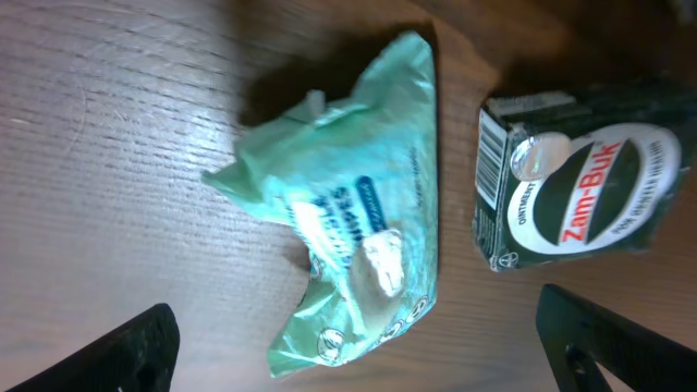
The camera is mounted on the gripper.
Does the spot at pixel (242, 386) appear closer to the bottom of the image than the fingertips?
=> yes
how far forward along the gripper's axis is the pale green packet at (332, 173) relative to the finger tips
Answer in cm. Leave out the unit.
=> 1.6
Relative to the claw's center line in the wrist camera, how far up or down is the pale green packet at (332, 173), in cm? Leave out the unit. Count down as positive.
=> -3.7
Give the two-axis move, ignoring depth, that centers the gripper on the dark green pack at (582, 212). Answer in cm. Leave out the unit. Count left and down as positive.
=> [-8.3, -1.4]
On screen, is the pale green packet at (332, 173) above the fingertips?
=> yes
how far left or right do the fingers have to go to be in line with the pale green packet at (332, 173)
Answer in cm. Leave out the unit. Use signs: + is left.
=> +0.3
